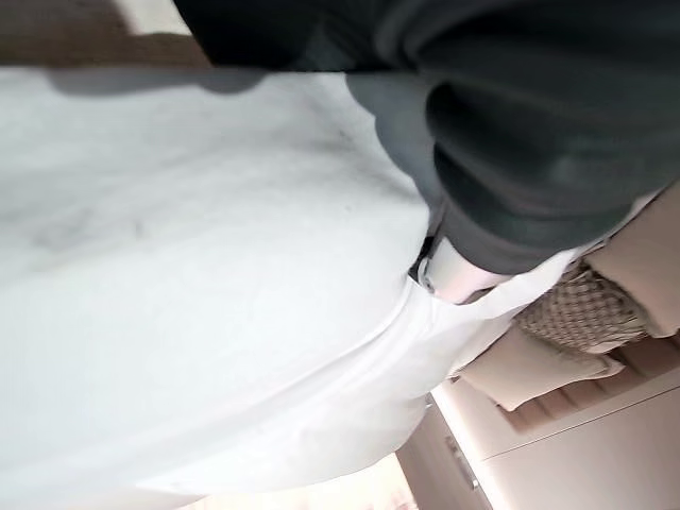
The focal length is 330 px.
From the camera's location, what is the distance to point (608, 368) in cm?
105.3

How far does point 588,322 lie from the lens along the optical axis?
3.016ft

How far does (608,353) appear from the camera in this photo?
42.02 inches

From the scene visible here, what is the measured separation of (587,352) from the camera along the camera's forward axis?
1009 mm

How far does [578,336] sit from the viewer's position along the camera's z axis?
0.947 metres

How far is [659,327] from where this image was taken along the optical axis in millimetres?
910

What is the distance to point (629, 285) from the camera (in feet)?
2.866
